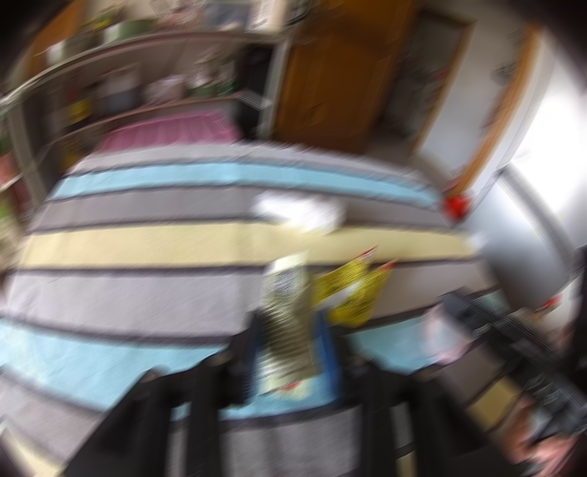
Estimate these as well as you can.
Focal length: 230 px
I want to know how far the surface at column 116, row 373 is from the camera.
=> The depth is 9.2 cm.
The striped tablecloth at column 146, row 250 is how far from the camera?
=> 15.0 cm from the camera.
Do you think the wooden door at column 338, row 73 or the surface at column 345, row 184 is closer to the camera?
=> It's the surface at column 345, row 184.
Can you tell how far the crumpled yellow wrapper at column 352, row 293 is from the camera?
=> Depth: 14.7 cm.
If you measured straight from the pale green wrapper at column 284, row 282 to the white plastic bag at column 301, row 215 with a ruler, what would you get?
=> Around 7.8 cm, point to point.
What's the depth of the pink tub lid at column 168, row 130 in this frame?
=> Estimated at 65.8 cm.
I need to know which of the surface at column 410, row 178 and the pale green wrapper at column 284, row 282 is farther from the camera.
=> My answer is the surface at column 410, row 178.
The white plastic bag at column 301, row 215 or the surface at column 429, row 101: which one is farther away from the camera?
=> The surface at column 429, row 101.
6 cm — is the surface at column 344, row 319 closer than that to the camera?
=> no
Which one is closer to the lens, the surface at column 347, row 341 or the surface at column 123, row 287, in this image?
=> That's the surface at column 347, row 341.
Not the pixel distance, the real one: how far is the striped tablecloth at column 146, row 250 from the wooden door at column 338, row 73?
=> Looks like 125.5 cm.
